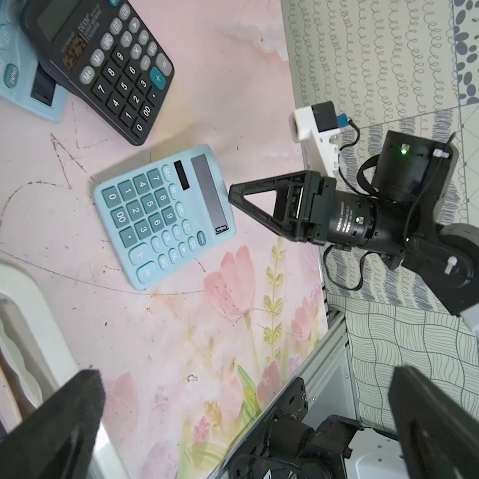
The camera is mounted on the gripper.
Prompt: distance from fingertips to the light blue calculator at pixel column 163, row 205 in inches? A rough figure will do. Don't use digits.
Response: eleven inches

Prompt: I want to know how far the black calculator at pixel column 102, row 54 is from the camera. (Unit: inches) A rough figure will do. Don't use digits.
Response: twelve inches

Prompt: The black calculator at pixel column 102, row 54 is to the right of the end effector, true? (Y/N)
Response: N

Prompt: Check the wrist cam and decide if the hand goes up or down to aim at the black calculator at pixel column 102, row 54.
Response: up

